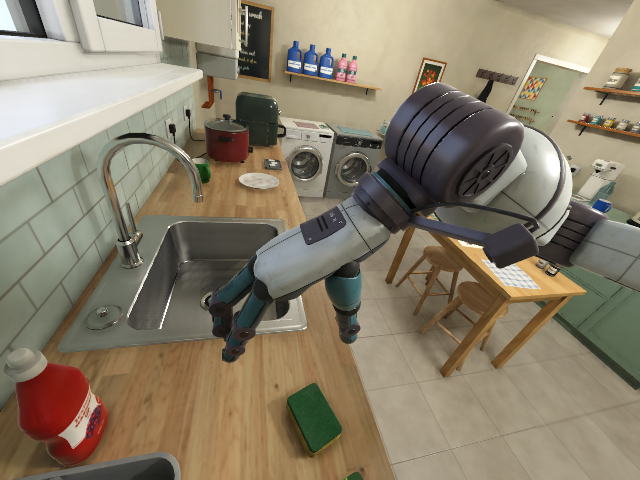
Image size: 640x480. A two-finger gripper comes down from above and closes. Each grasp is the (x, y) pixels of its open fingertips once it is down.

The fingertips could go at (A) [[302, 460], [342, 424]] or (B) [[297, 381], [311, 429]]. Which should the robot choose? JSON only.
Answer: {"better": "A", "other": "finger_hits_object"}

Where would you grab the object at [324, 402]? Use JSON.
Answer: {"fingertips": [[283, 418], [322, 391]]}

